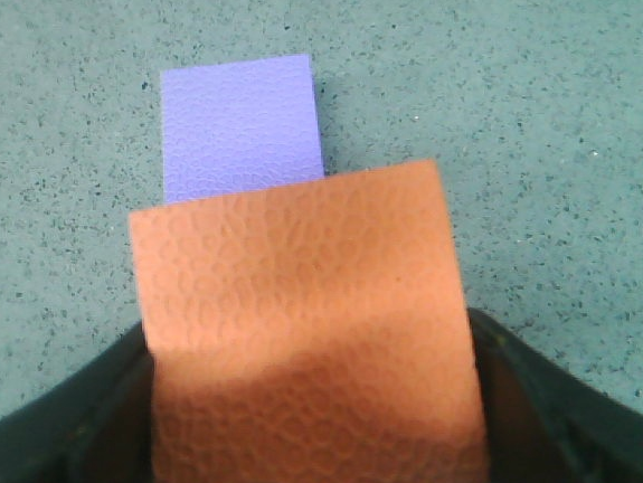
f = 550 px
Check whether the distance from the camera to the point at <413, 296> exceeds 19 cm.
no
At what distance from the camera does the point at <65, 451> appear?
roughly 6.9 cm
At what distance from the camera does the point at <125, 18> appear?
roughly 29.1 cm
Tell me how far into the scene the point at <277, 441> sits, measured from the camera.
roughly 9.5 cm
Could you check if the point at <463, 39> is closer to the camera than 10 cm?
no
